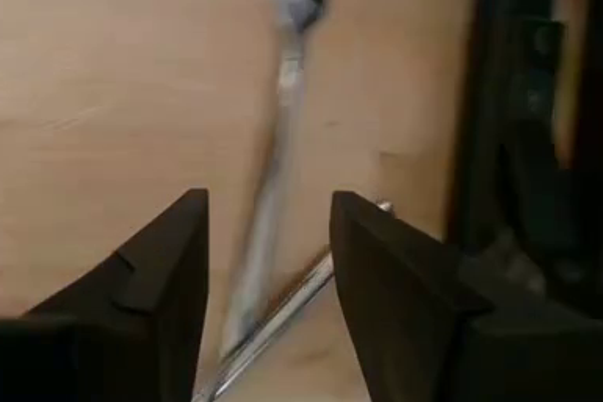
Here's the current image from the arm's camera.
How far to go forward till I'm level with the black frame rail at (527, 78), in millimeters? 93 millimeters
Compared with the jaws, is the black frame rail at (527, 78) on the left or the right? right
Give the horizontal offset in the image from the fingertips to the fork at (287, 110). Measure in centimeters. right by 1.1 centimeters
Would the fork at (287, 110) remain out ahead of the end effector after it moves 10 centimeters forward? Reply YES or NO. NO
